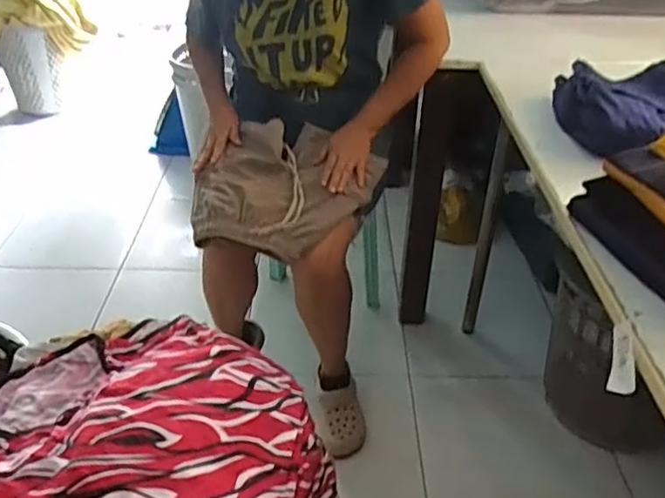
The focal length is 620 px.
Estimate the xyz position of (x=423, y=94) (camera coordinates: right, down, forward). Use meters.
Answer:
(0.181, -0.310, 1.247)

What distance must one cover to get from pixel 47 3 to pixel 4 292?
1286mm

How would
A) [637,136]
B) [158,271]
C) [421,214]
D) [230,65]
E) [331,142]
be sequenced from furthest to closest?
[158,271], [421,214], [230,65], [331,142], [637,136]

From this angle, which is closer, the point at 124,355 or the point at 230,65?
the point at 124,355

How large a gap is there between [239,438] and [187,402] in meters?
0.07

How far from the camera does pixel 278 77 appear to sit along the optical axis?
113.2cm

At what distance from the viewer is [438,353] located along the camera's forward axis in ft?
5.29

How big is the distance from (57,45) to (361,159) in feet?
6.43

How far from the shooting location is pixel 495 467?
1196 millimetres

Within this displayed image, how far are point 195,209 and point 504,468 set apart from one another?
0.76m

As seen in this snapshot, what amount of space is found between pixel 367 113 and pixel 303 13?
20.8 cm

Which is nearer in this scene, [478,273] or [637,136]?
[637,136]

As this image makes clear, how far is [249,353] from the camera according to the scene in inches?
32.80

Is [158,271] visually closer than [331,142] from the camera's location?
No

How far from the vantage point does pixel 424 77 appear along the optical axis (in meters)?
1.14

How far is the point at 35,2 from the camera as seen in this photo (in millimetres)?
2330

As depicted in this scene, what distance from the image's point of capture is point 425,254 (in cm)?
146.1

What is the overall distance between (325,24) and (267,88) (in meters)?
0.18

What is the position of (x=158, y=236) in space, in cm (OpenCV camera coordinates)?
(-52.9, -3.9, 185.8)

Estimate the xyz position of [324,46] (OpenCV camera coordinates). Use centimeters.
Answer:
(-1.4, -35.7, 108.9)

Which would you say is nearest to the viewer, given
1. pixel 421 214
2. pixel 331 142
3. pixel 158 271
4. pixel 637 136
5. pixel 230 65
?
pixel 637 136

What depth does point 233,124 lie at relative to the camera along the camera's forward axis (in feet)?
3.83

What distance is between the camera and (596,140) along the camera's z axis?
853 millimetres
